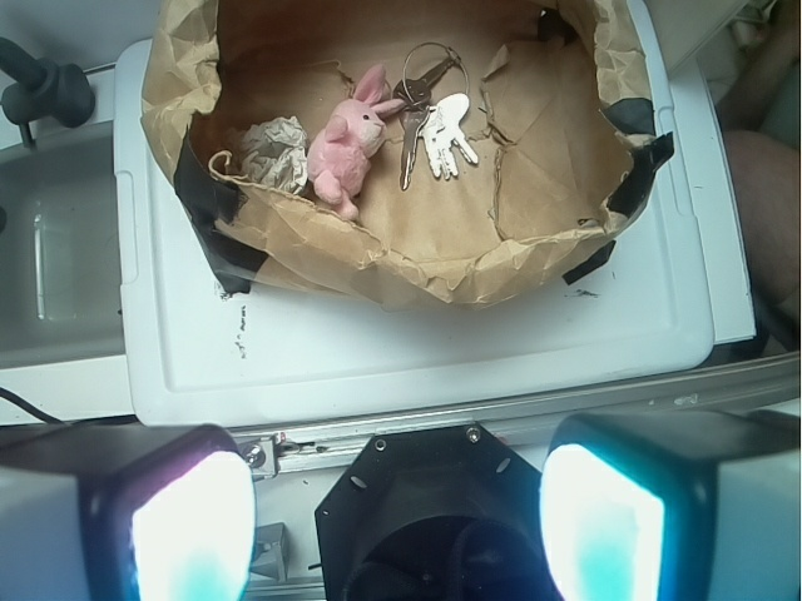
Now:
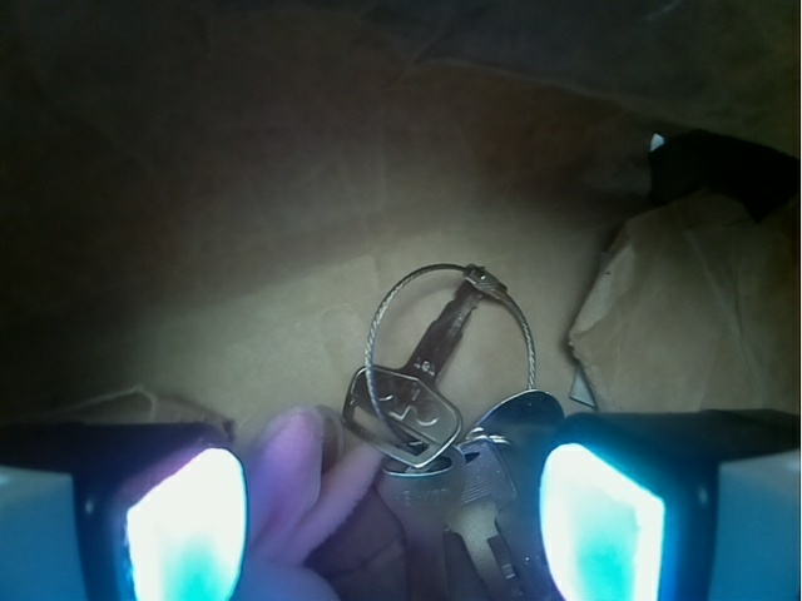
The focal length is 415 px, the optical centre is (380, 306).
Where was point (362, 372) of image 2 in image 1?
[403, 78]
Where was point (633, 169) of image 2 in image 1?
[531, 24]
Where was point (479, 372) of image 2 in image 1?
[445, 89]
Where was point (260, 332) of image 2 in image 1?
[371, 58]
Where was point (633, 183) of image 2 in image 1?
[531, 30]
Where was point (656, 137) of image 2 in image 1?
[543, 11]
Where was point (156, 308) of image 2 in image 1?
[339, 43]
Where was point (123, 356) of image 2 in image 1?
[325, 56]
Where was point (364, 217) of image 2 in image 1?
[416, 24]
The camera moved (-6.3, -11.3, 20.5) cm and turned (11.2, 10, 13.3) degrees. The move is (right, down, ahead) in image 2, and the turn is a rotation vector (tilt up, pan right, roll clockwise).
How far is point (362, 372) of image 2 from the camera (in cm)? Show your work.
In image 1: (403, 78)
Lens distortion: small
With the camera's turn undone = (403, 78) rotated by (-11.2, -10, -13.3) degrees = (291, 180)
Disparity in y = 180 - 372 = -192 px
Pixels from centre = 180 - 306 = -126 px
Depth = (focal length × move down - pixels from centre × move ahead) / disparity = (415 × (-11.3) - (-126) × 20.5) / (-192) = (-4689.5 - (-2583)) / (-192) = -2106.5 / (-192) = 11.0 cm
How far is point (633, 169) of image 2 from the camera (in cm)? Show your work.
In image 1: (531, 24)
Lens distortion: too large to triangulate
Estimated depth ≈ 11.7 cm
